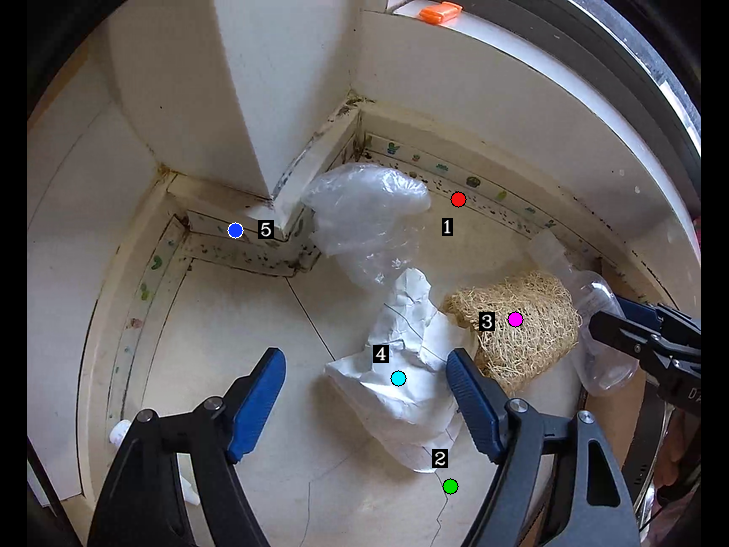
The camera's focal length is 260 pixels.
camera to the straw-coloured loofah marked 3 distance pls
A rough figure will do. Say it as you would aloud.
twelve centimetres
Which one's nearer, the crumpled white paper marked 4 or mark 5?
the crumpled white paper marked 4
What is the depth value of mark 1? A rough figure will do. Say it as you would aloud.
eighteen centimetres
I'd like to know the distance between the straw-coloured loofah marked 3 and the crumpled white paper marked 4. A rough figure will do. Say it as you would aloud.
seven centimetres
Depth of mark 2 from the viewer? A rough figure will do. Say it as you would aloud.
twelve centimetres
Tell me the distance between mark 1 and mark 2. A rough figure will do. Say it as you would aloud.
twenty centimetres
